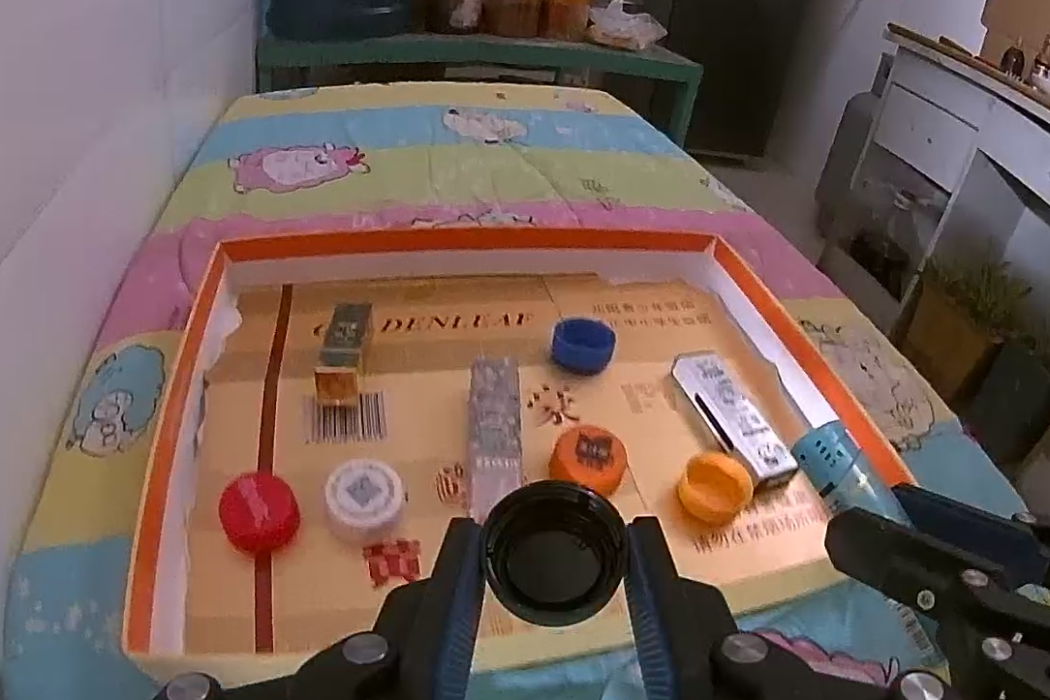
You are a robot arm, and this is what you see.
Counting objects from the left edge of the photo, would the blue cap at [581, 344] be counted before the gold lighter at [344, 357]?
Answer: no
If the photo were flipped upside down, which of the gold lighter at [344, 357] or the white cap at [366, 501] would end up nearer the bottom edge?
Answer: the gold lighter
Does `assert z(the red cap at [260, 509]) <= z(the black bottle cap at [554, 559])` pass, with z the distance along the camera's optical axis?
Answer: no
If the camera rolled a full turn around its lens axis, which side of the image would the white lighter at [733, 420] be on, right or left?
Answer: right
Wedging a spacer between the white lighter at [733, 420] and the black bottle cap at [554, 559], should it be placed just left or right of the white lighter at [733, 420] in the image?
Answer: left
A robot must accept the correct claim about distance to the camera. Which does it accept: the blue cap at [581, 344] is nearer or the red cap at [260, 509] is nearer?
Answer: the red cap is nearer
